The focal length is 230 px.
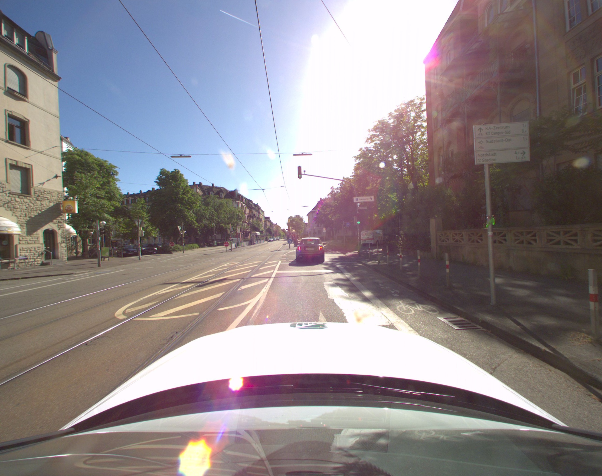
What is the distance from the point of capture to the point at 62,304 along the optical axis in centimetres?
573

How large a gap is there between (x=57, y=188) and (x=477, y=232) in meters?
28.8

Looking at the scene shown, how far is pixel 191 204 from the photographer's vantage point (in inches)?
1504

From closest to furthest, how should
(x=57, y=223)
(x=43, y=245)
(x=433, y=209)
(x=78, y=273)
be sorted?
(x=433, y=209)
(x=78, y=273)
(x=43, y=245)
(x=57, y=223)

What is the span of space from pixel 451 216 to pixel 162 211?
3925 centimetres

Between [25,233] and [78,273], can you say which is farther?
[25,233]

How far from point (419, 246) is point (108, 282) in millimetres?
15239

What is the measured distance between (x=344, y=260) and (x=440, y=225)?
549 cm

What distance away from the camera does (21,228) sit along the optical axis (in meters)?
15.2

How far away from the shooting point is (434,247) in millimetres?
11198

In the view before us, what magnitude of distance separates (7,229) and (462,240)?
84.5 feet

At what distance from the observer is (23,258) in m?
14.9

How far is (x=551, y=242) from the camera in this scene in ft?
20.5

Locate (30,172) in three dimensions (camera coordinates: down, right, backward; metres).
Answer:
(-4.67, -20.26, -16.59)

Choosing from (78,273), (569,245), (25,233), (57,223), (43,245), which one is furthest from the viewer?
(57,223)

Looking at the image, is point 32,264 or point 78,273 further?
point 32,264

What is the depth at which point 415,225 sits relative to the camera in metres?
13.2

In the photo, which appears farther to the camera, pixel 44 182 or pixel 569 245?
pixel 44 182

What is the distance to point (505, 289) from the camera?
5.35 metres

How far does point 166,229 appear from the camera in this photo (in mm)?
38332

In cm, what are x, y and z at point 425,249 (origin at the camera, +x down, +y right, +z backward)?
(70, 656, -1226)

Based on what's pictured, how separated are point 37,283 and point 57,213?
454 inches

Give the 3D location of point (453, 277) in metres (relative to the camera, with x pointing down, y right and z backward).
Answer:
(1.24, 4.59, -6.96)
